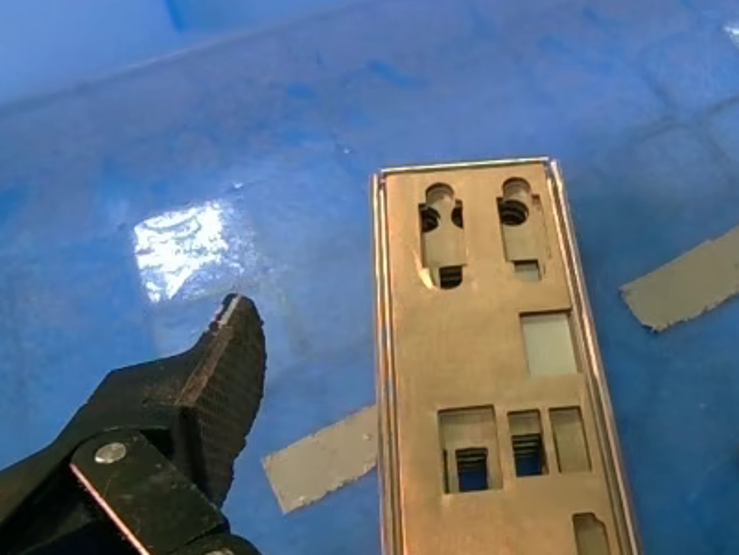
Input: What distance is the point at (x=218, y=111) from the camera at?
1) 0.25 m
2) 0.15 m
Output: 1)
Input: Need depth of the point at (x=734, y=148) from the camera.
1) 0.21 m
2) 0.34 m
Output: 1)
Input: What's the z-distance of the point at (x=551, y=231) from the camera?
1) 0.26 m
2) 0.18 m
Output: 2)
Input: does the point at (x=35, y=537) sit further than 0.2 m away from the lens
1) Yes
2) No
Output: 2)
